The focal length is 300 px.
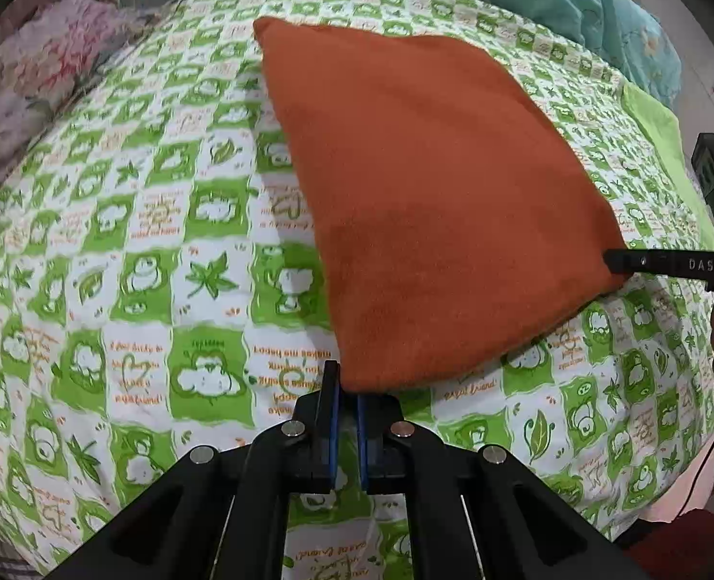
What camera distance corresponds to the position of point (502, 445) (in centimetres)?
11.9

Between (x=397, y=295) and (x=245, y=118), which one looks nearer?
(x=397, y=295)

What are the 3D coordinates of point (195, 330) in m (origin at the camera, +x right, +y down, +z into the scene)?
(-0.073, 0.018, 0.121)

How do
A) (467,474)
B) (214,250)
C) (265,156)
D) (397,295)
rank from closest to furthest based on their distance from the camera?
(467,474)
(397,295)
(214,250)
(265,156)

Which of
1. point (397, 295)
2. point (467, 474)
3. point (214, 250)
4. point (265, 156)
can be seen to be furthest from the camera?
point (265, 156)

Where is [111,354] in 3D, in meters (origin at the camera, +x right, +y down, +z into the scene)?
(-0.120, 0.031, 0.107)

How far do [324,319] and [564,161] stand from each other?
8.36 inches

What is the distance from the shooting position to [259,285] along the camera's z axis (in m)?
0.136

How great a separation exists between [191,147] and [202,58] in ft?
0.551

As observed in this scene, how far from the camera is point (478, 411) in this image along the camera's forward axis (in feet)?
0.411

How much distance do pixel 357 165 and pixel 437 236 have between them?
0.051m

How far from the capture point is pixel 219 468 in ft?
0.202

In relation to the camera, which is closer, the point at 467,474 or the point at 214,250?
the point at 467,474

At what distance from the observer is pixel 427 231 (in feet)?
0.400

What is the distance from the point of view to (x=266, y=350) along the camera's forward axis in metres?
0.123

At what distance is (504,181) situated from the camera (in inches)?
5.74

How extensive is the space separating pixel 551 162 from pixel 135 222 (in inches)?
11.00

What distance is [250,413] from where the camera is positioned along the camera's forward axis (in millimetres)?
110

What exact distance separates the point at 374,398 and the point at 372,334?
0.023m

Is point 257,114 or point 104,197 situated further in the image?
point 257,114

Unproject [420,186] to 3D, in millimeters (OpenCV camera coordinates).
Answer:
(30, -48, 130)

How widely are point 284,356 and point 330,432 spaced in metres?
0.053

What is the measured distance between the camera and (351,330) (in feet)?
0.358
